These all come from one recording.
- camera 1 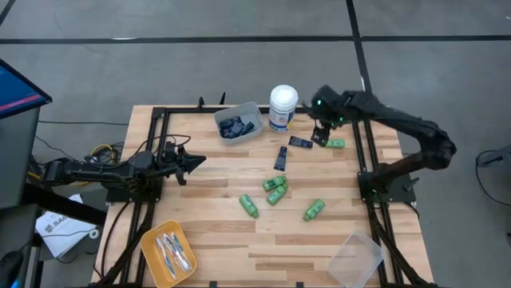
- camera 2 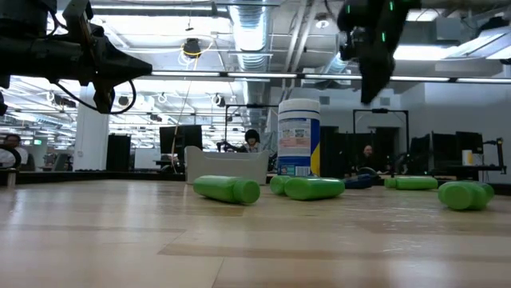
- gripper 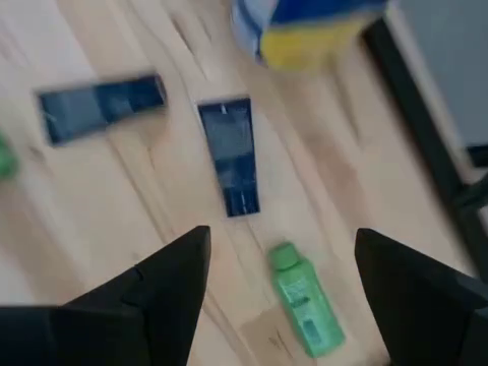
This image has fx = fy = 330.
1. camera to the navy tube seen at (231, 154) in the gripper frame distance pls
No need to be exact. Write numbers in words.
twenty-seven centimetres
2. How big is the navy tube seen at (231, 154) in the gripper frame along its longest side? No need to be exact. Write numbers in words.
ten centimetres
